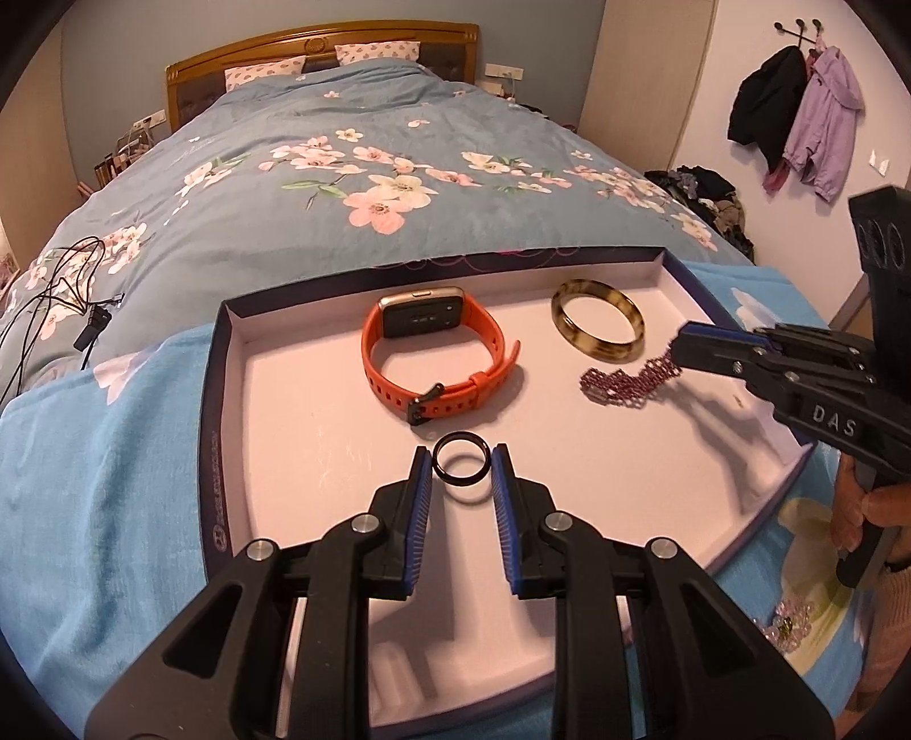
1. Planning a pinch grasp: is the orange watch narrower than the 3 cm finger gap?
no
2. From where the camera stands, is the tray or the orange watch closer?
tray
